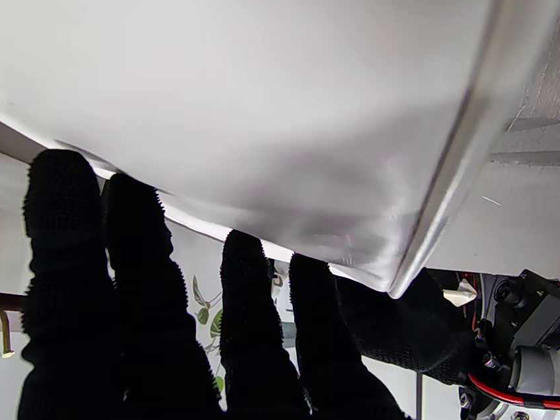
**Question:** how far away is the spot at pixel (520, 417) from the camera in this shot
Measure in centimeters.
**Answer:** Approx. 25.4 centimeters

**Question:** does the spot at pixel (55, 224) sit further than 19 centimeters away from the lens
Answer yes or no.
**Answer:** No

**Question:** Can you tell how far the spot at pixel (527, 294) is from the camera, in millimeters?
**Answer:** Approx. 267 millimeters

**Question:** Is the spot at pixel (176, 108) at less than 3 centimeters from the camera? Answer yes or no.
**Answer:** No

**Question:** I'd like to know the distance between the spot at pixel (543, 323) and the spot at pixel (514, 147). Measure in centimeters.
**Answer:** Approx. 11.9 centimeters

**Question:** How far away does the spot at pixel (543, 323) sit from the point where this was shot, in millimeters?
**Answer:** Approx. 257 millimeters

